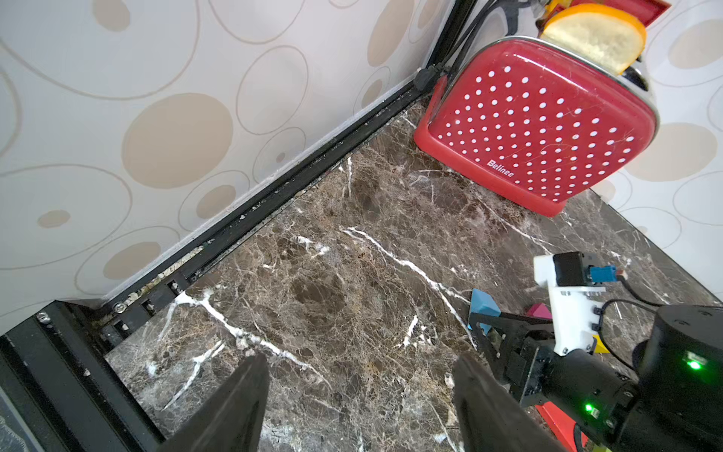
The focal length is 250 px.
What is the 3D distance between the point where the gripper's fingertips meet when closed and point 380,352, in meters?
0.233

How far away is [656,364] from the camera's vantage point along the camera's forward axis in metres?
0.170

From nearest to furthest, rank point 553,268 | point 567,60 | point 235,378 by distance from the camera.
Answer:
point 235,378, point 553,268, point 567,60

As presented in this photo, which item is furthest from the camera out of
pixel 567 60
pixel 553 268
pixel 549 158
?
pixel 549 158

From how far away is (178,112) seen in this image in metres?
0.223

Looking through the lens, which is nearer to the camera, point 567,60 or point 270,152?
point 567,60

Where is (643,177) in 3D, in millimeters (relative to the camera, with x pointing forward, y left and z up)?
(481, -545, 87)

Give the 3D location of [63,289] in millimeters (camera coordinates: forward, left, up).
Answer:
(254, 298, -60)

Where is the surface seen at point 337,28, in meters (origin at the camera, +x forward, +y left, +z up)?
(0.304, 0.026, 0.223)

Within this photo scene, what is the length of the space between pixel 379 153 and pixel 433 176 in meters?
0.100

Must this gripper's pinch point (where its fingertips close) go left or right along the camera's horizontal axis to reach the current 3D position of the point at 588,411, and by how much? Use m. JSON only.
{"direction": "right", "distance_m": 0.194}

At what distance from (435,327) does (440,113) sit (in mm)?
288

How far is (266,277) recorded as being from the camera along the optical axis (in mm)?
311

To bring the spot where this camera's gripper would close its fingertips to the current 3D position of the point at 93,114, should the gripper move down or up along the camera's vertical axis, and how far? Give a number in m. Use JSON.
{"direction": "up", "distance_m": 0.124}

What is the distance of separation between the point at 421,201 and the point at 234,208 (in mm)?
289

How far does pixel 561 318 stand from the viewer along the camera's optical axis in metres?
0.242

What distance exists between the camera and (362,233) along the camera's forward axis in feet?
1.184

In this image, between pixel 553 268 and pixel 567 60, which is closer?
pixel 553 268

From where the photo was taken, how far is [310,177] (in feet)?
1.305

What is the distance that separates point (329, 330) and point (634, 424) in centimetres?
26.8

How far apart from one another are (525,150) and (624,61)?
4.68 inches

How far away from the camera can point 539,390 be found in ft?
0.811

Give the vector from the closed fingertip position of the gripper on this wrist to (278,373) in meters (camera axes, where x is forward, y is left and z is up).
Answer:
(0.182, 0.088, -0.101)

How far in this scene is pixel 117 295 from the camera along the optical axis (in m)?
0.310

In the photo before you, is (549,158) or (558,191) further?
(558,191)

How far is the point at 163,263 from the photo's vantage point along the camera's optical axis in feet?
1.084

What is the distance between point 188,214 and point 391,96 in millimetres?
445
